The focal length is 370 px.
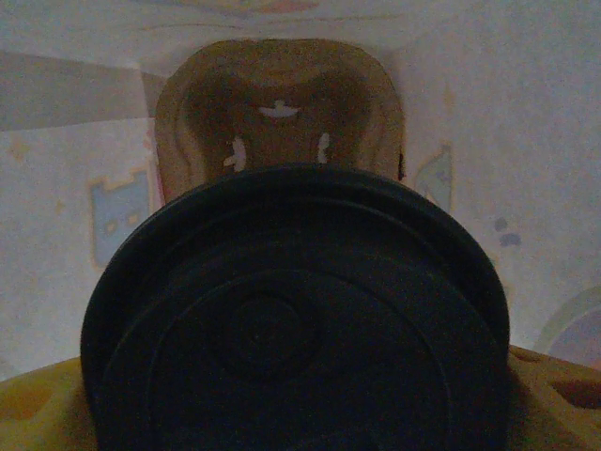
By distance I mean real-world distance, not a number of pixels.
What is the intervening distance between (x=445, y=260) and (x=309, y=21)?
158 mm

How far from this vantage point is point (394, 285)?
0.059m

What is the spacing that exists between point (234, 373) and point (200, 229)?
0.025 metres

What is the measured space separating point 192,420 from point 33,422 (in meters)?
0.025

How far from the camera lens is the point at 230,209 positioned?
6.4 centimetres

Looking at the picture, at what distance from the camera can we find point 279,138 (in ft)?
0.681

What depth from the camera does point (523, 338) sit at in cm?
18.2

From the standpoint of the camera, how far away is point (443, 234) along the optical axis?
0.066 metres

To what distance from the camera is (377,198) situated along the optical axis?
64 mm

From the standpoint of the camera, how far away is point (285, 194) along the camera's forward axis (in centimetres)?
6.4

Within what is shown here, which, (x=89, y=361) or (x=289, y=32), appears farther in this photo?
(x=289, y=32)

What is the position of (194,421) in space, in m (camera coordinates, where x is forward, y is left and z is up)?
(0.063, 0.017, -0.033)

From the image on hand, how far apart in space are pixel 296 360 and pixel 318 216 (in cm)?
2.4

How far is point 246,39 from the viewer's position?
7.39 inches

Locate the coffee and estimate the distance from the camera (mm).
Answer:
(296, 309), 59 mm

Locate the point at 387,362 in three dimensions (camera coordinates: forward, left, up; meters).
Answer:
(0.062, -0.015, -0.023)

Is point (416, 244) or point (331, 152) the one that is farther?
point (331, 152)
